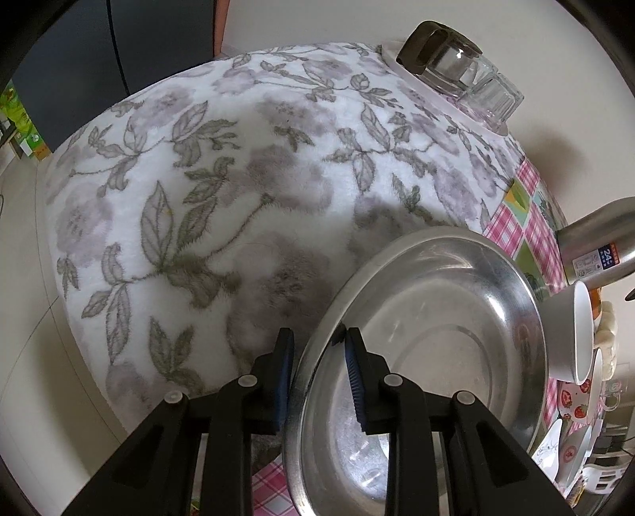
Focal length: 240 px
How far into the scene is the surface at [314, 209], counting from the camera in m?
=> 0.154 metres.
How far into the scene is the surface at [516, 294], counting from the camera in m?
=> 0.145 metres.
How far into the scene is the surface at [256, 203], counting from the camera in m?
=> 0.146 metres.
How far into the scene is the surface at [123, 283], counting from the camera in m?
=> 0.112 metres.
